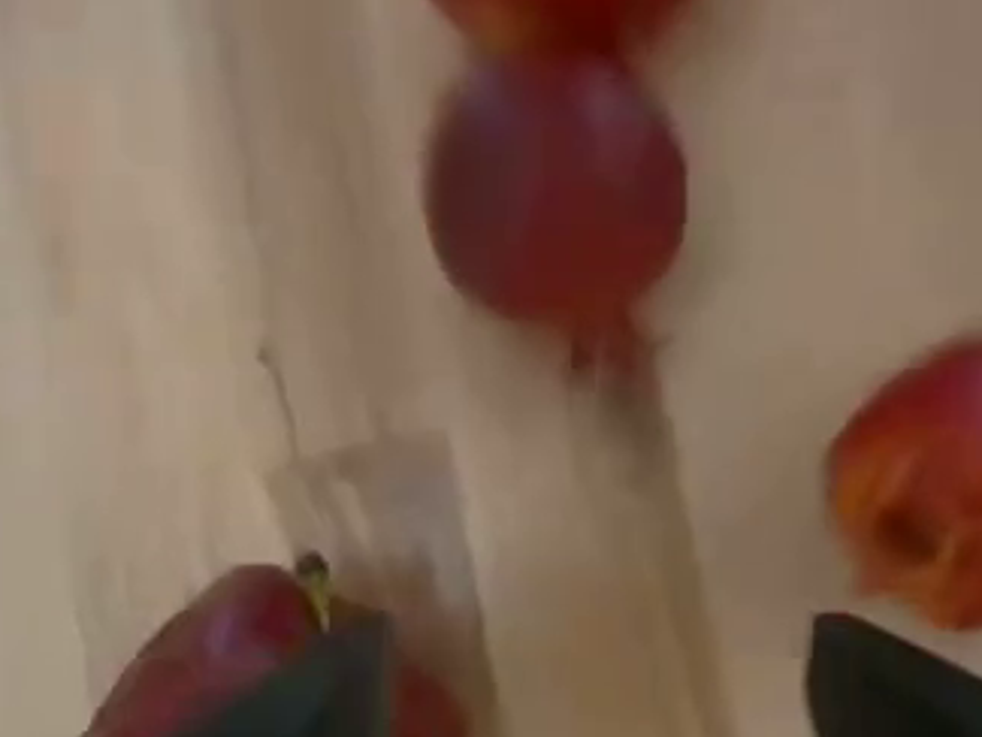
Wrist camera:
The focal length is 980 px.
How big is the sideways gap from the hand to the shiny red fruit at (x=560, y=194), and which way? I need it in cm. Lining my fingers up with the shiny red fruit at (x=560, y=194) takes a sideways move of 0.6 cm to the left.
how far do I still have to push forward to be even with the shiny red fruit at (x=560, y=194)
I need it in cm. The approach-axis offset between the TCP and the shiny red fruit at (x=560, y=194) is 6.0 cm.
